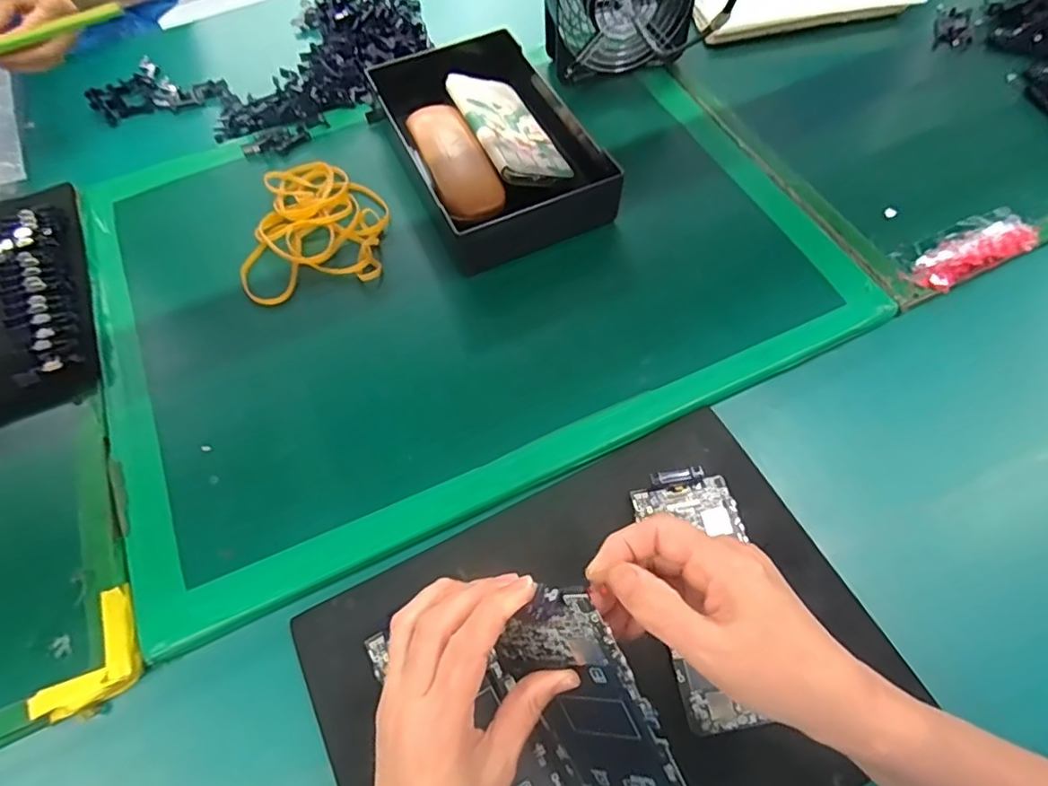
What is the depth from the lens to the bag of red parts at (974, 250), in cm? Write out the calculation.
Opposite edges: (905, 278), (1027, 222)
Real size across the view ≈ 12.0 cm
Apparent size = √((1027 − 905)² + (278 − 222)²) = 134 px
Focal length ≈ 580 px
Distance from the camera = focal length × real size ÷ apparent size = 580 × 12.0 ÷ 134 = 51.9 cm
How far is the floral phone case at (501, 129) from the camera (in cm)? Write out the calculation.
Opposite edges: (465, 74), (546, 186)
Real size across the view ≈ 13.8 cm
Apparent size = √((546 − 465)² + (186 − 74)²) = 138 px
Distance from the camera = focal length × real size ÷ apparent size = 580 × 13.8 ÷ 138 = 58.0 cm
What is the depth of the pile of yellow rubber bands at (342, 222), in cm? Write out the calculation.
Opposite edges: (239, 268), (383, 267)
Real size across the view ≈ 13.8 cm
Apparent size = √((383 − 239)² + (268 − 267)²) = 144 px
Distance from the camera = focal length × real size ÷ apparent size = 580 × 13.8 ÷ 144 = 55.6 cm
